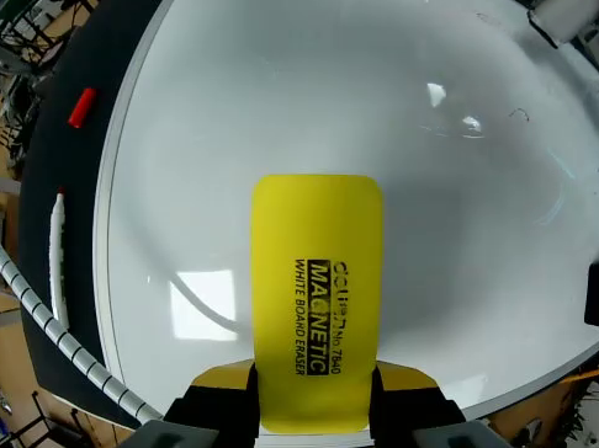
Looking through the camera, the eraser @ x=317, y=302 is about 3 inches away.
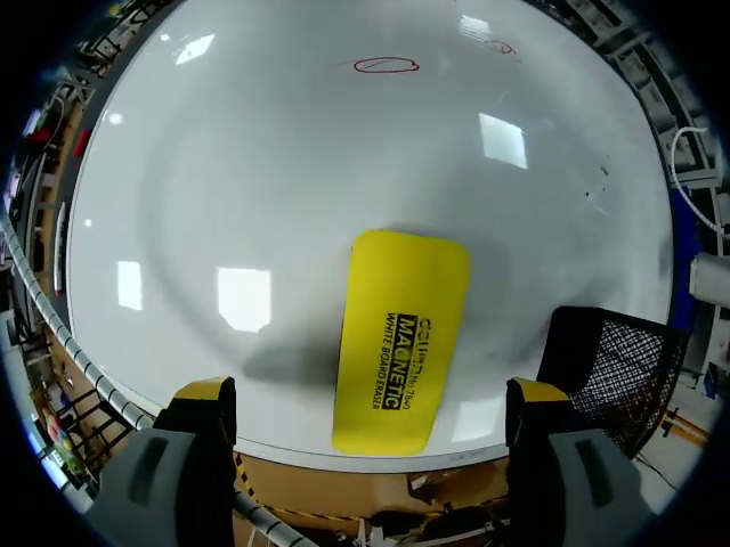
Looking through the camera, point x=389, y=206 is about 5 inches away.
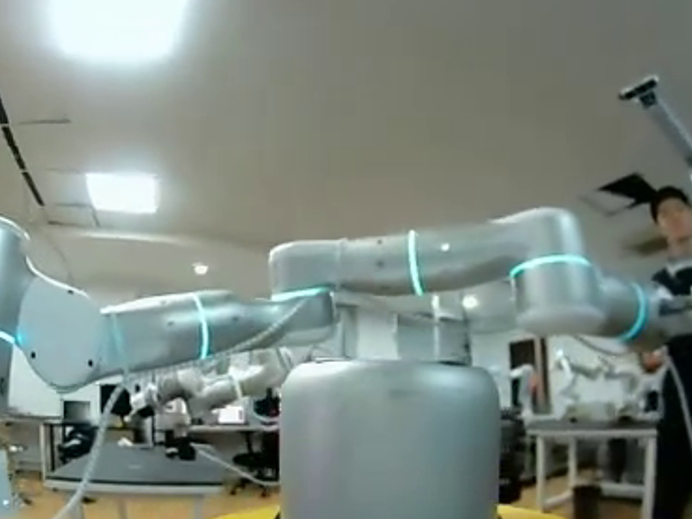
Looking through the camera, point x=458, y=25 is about 63 inches away.
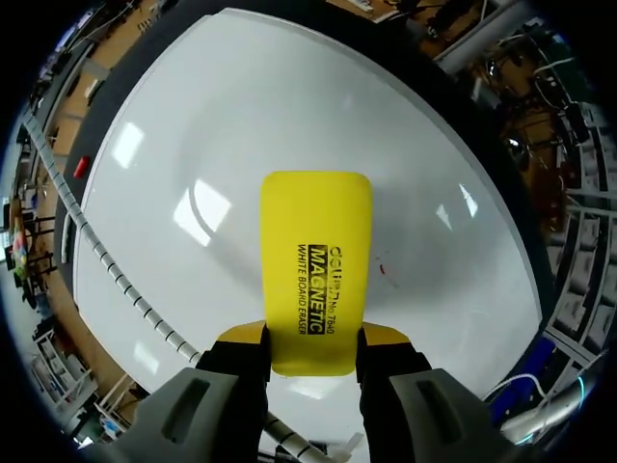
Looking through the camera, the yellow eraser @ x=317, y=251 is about 3 inches away.
